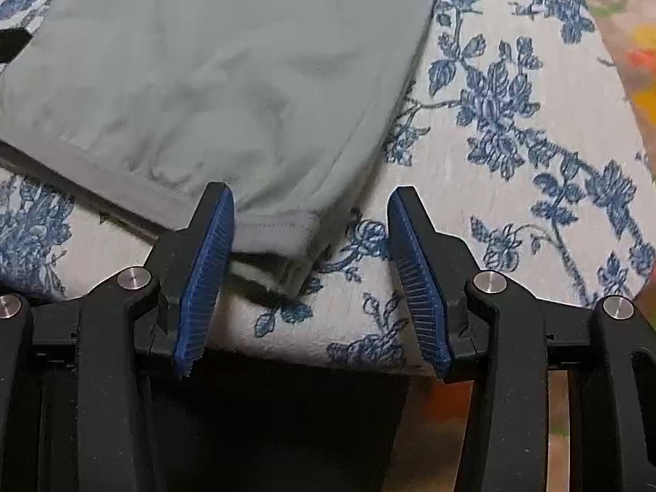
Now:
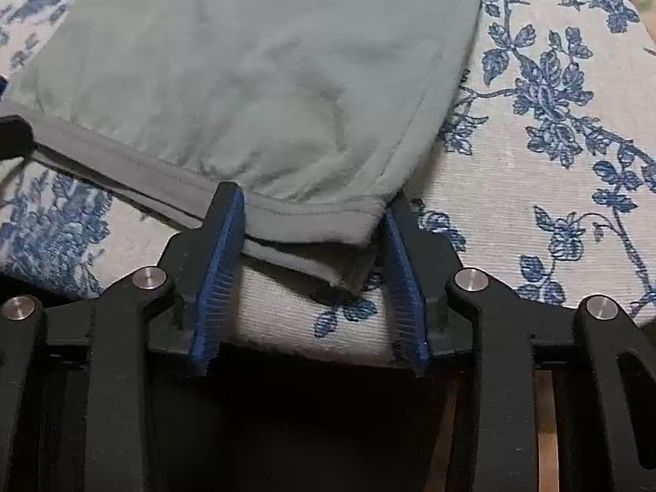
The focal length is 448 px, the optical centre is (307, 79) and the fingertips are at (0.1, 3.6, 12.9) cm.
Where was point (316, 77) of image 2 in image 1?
[264, 89]
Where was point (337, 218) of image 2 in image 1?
[273, 231]
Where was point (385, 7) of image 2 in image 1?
[338, 18]
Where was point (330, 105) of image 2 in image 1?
[274, 118]
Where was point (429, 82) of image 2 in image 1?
[372, 93]
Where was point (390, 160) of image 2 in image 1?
[327, 176]
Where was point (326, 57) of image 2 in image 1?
[276, 69]
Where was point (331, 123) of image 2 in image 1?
[273, 135]
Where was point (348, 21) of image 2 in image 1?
[299, 31]
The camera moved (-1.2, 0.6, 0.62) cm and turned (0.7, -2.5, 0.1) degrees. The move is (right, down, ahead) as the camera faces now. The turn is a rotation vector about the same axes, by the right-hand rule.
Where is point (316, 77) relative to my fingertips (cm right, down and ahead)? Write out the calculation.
In image 1: (264, 89)
Lens distortion: small
Corrected for the turn = (264, 89) rotated by (-0.7, 2.5, -0.1) degrees = (284, 94)
Parallax in x = 284 - 316 = -32 px
Pixels from centre = 284 - 307 = -23 px
Depth = (focal length * move right - pixels from centre * move ahead) / parallax = (448 * (-1.2) - (-23) * 0.62) / (-32) = (-537.6 - (-14.26)) / (-32) = -523.34 / (-32) = 16.4 cm
Right of the camera = (x - centre x) * depth / focal length = (316 - 307) * 16.4 / 448 = 0.3 cm
Down from the camera = (y - centre y) * depth / focal length = (77 - 79) * 16.4 / 448 = -0.1 cm
Offset = (right, down, depth) - fingertips = (0.3, -0.1, 16.4) - (0.1, 3.6, 12.9) = (0.2, -3.7, 3.5) cm
Would the fingertips close on that exact spot? no
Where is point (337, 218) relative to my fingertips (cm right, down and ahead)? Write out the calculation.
In image 1: (273, 231)
Lens distortion: small
Corrected for the turn = (273, 231) rotated by (-0.7, 2.5, -0.1) degrees = (293, 237)
Parallax in x = 293 - 337 = -44 px
Pixels from centre = 293 - 307 = -14 px
Depth = (focal length * move right - pixels from centre * move ahead) / parallax = (448 * (-1.2) - (-14) * 0.62) / (-44) = (-537.6 - (-8.68)) / (-44) = -528.92 / (-44) = 12.0 cm
Right of the camera ≈ 0.8 cm
Down from the camera ≈ 3.9 cm
Offset = (right, down, depth) - fingertips = (0.8, 3.9, 12.0) - (0.1, 3.6, 12.9) = (0.7, 0.3, -0.9) cm
Would the fingertips close on that exact spot? yes
